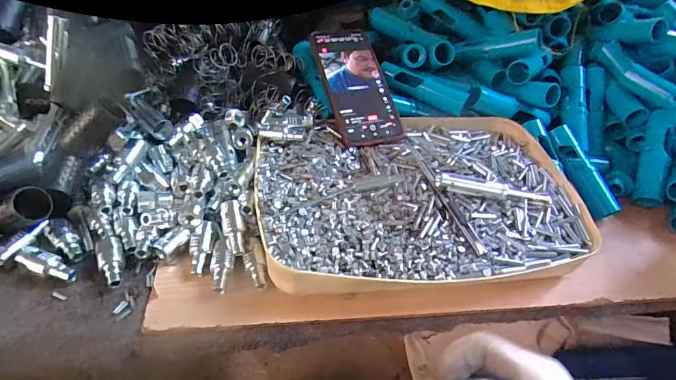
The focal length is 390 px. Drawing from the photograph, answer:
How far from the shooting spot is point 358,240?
0.354m

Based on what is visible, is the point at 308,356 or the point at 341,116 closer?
the point at 341,116

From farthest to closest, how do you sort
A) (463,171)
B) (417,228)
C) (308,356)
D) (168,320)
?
(308,356) → (463,171) → (417,228) → (168,320)

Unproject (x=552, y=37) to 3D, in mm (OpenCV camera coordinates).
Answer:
(311, -221, 570)

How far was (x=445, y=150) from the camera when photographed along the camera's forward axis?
466mm

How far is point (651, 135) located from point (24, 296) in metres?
0.702

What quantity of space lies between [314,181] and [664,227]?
43.1 cm

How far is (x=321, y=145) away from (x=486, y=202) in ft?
0.616

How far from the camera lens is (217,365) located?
865 mm

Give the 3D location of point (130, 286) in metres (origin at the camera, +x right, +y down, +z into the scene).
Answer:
(-0.190, 0.088, 0.361)

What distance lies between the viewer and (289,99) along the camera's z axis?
0.477 metres

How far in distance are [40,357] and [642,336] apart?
29.19 inches

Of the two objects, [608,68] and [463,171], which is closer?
[463,171]

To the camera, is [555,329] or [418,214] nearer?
[418,214]

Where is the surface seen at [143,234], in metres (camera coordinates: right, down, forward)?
(-0.189, 0.043, 0.382)

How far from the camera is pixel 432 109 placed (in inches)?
19.90

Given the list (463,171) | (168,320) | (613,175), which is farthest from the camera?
(613,175)

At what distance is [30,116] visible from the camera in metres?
0.435

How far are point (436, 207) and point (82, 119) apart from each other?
0.365 meters

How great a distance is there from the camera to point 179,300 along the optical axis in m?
0.350

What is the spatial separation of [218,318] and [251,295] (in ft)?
0.112

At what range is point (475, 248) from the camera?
1.208ft

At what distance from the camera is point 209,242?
37.7 cm
